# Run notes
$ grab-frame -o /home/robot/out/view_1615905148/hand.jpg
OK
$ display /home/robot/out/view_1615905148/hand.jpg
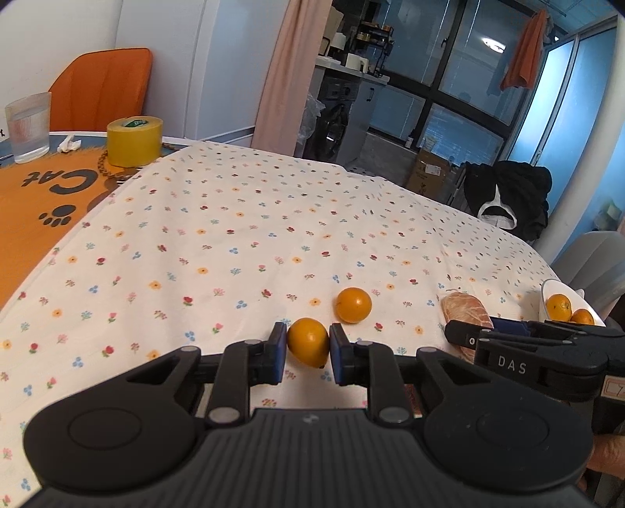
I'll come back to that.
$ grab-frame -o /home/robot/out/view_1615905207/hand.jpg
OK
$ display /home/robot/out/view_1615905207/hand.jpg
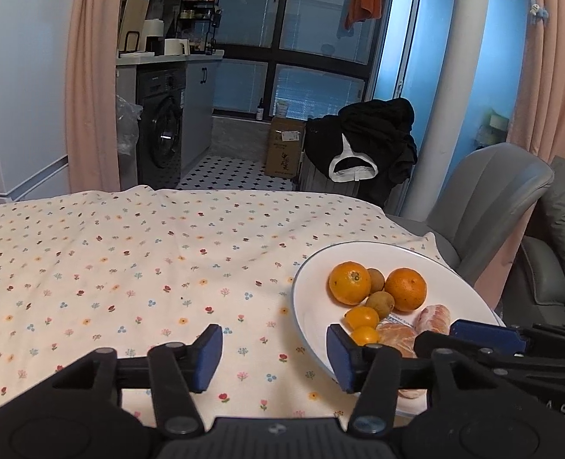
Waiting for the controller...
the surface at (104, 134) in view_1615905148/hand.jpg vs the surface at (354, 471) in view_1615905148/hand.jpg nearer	The surface at (354, 471) in view_1615905148/hand.jpg
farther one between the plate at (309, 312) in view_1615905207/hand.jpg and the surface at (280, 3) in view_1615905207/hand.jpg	The surface at (280, 3) in view_1615905207/hand.jpg
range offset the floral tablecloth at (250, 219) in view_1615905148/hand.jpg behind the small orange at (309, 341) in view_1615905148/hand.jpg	134 mm
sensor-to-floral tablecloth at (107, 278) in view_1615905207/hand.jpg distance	279 mm
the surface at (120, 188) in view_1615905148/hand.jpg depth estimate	247 mm
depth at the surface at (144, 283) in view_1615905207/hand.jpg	276 mm
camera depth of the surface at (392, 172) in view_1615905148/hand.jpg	2615 mm
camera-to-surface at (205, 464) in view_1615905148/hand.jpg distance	43 mm
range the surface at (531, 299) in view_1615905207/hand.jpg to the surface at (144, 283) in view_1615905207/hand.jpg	1295 mm
